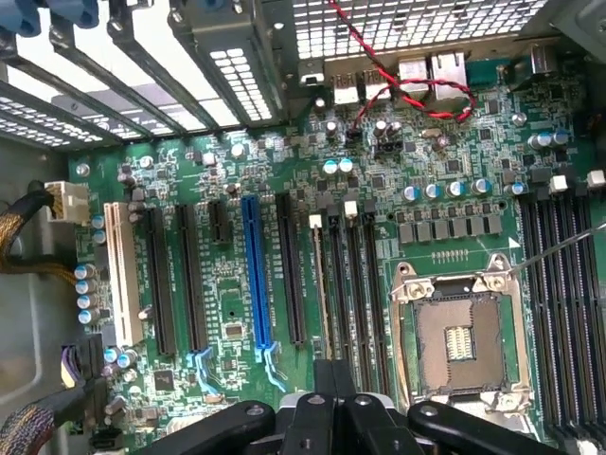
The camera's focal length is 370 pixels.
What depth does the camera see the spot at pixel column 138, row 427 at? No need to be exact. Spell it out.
twenty-three centimetres

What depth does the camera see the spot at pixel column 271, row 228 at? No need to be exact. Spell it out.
twenty-three centimetres

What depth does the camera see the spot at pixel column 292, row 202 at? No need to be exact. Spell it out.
twenty-three centimetres

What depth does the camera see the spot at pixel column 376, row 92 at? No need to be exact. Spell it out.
twenty-one centimetres

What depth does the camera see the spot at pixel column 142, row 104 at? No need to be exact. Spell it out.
eighteen centimetres

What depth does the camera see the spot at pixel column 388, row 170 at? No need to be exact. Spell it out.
twenty-three centimetres

